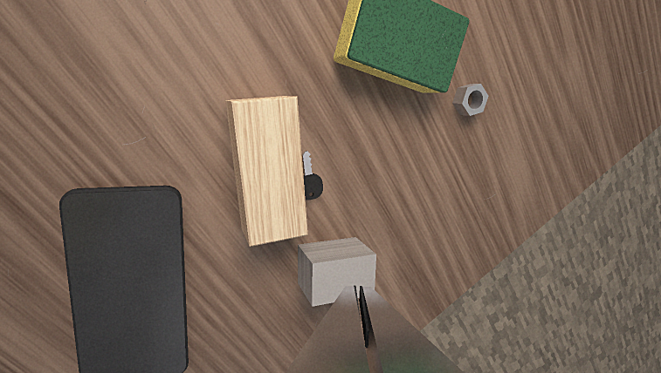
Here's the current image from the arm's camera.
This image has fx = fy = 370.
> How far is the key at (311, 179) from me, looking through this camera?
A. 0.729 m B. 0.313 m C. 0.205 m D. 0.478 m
B. 0.313 m
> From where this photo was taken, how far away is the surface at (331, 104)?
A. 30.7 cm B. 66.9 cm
A. 30.7 cm
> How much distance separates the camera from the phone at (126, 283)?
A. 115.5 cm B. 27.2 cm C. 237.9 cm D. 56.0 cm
B. 27.2 cm
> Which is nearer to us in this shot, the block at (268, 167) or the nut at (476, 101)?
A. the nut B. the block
B. the block
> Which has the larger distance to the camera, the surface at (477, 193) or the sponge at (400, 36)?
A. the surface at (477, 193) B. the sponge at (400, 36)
A. the surface at (477, 193)
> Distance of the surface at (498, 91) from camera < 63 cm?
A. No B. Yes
B. Yes
